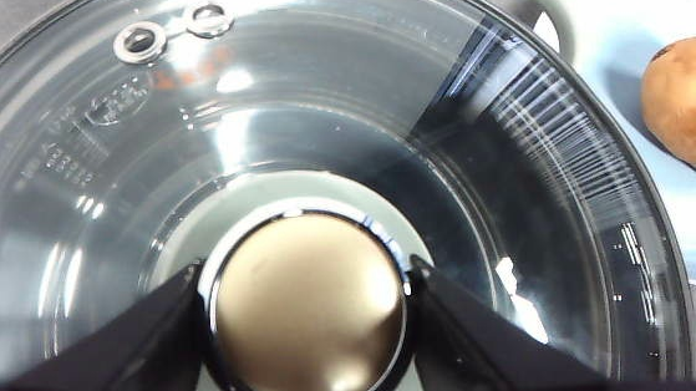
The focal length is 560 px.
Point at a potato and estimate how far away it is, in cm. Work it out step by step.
Position in the image: (674, 100)
Opposite edges: (667, 45), (667, 150)
Apparent size = 150 - 45 = 105 px
True size ≈ 5.8 cm
Depth = focal length × true size / apparent size = 560 × 5.8 / 105 = 30.9 cm
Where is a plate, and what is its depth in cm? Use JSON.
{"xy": [628, 13], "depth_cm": 35.9}
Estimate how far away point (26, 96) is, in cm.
18.5
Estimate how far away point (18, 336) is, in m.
0.183
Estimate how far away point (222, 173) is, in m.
0.210
